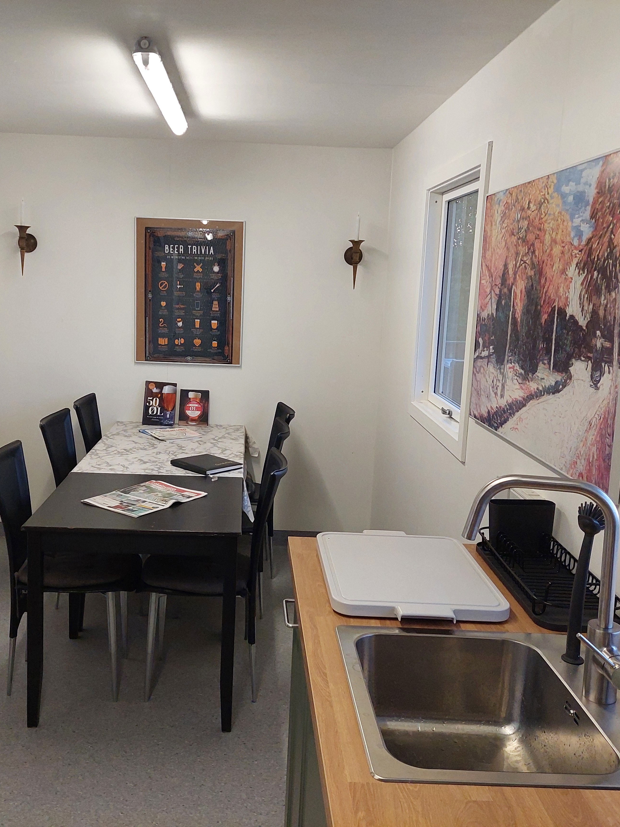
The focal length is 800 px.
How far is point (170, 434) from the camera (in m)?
4.191
